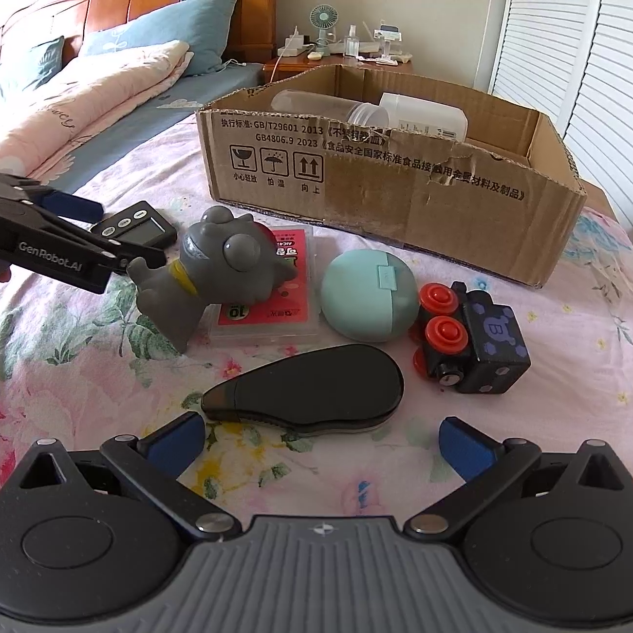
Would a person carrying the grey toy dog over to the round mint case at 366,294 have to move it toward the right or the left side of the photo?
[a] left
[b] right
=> b
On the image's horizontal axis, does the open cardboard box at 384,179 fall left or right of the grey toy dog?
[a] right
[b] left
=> a
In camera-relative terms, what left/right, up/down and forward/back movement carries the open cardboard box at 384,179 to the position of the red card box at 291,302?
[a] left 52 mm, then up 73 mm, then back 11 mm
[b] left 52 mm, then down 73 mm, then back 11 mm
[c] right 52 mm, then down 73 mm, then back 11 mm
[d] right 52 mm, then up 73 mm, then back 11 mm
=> b
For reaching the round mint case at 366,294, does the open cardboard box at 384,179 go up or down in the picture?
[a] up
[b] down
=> b
